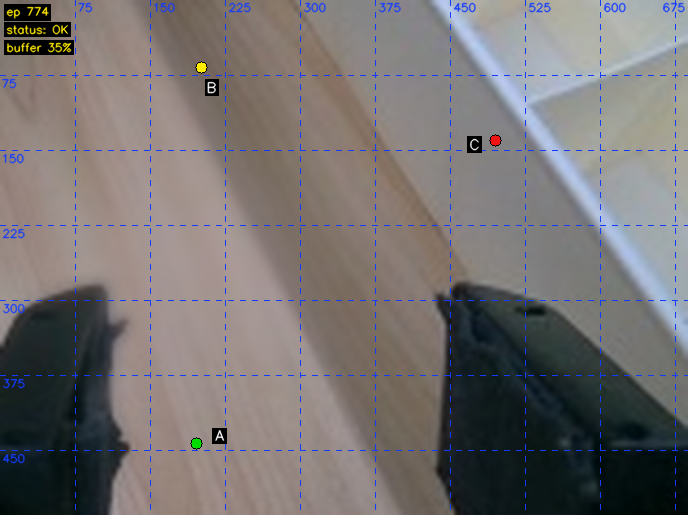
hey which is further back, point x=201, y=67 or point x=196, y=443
Point x=201, y=67.
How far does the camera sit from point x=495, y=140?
0.192m.
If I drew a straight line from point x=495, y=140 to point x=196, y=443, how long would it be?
0.100m.
